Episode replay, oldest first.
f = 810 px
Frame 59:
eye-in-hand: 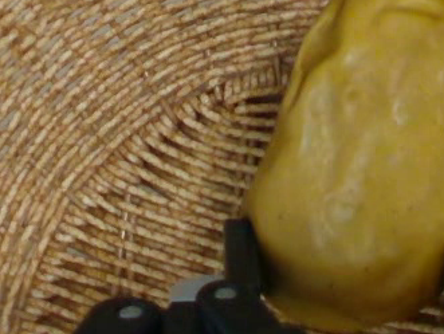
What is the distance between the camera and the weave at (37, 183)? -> 0.248 m
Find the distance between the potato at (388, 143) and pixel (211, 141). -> 0.088 m
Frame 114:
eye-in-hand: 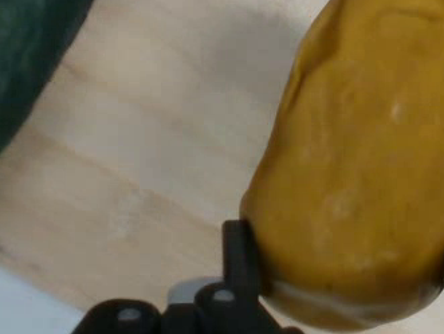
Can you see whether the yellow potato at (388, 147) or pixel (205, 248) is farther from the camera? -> Pixel (205, 248)
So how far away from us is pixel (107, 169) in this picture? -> 0.277 m
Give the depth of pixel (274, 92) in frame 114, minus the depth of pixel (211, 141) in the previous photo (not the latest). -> 0.039 m
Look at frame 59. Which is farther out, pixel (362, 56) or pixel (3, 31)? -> Pixel (3, 31)
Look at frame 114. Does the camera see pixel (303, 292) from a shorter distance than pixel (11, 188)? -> Yep
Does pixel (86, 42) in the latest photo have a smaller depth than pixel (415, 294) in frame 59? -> Nope
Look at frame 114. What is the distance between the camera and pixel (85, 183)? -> 0.275 m
